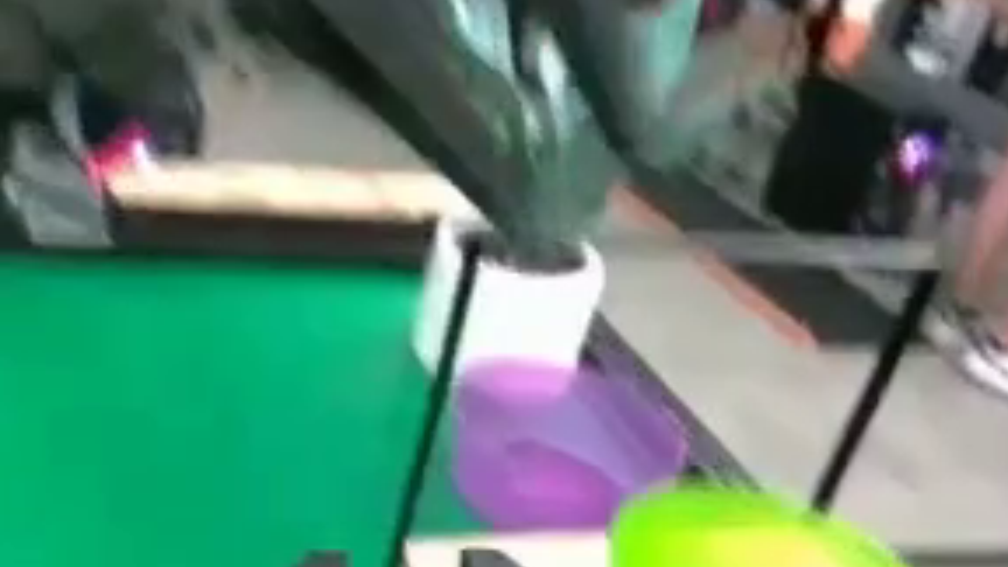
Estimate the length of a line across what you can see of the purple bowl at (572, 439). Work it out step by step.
True size ≈ 10.8 cm
Edges: (453, 446), (687, 446)
Size in pixels = 687 − 453 = 234 px
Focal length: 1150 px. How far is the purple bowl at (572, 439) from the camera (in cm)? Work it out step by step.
Distance from the camera = focal length × true size / size in pixels = 1150 × 10.8 / 234 = 53.1 cm
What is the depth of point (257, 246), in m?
0.701
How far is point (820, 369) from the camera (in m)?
2.354
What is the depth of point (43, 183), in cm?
67.8
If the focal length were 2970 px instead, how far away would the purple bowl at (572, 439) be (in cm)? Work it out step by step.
Distance from the camera = focal length × true size / size in pixels = 2970 × 10.8 / 234 = 137.1 cm
